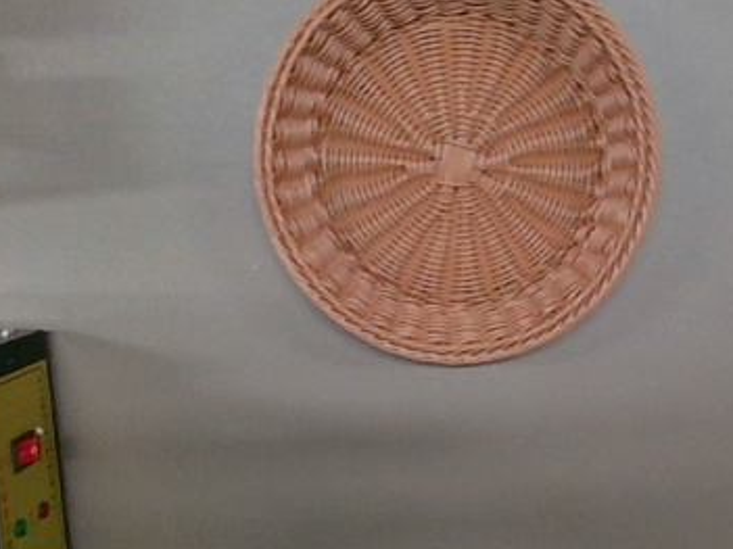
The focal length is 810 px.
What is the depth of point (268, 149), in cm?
58.2
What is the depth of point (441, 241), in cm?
64.1
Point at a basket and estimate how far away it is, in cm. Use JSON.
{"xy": [458, 134], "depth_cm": 62.3}
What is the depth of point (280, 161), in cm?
59.5
